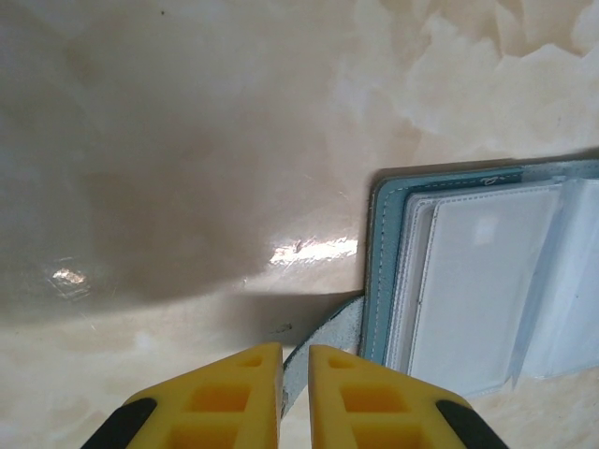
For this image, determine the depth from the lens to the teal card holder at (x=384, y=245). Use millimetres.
119 mm.
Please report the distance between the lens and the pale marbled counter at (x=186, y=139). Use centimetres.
9.1 cm.
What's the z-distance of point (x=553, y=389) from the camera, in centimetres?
20.3 cm.
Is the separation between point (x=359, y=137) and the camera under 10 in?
Yes.
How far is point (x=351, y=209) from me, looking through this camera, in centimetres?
11.5 cm.
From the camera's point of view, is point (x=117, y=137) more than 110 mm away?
No.
